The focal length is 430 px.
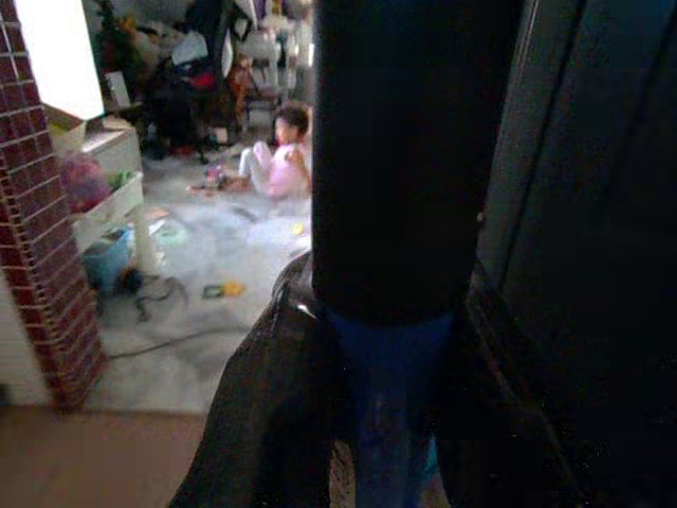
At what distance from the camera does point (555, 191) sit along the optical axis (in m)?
0.796

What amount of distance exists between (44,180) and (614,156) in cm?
111.3

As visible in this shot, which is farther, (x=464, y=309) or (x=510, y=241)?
(x=510, y=241)

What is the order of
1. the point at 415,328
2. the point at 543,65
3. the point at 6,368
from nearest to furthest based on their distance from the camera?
the point at 415,328, the point at 543,65, the point at 6,368

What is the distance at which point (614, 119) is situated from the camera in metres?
0.715

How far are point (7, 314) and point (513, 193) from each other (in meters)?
1.096

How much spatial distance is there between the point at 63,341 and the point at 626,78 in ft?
4.028

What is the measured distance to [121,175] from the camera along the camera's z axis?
53.98 inches

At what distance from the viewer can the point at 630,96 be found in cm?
69.4

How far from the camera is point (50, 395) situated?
1.013 meters

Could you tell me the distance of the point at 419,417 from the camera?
7.5 centimetres

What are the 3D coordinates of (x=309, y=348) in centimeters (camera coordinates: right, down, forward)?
(-0.5, 1.5, 6.3)

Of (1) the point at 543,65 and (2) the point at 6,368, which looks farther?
(2) the point at 6,368

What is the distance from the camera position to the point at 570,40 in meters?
0.705

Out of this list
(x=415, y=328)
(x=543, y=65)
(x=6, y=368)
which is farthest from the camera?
(x=6, y=368)

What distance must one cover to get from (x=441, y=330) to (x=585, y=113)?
0.813 meters

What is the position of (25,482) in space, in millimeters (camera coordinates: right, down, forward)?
(-646, 480, 880)

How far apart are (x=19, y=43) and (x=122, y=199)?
524 mm

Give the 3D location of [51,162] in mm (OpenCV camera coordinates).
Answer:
(-631, -187, 929)

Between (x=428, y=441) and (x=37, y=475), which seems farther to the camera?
(x=37, y=475)

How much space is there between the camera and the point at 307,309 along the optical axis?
0.068 m

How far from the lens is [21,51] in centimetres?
84.3

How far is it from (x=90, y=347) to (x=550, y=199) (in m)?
1.124
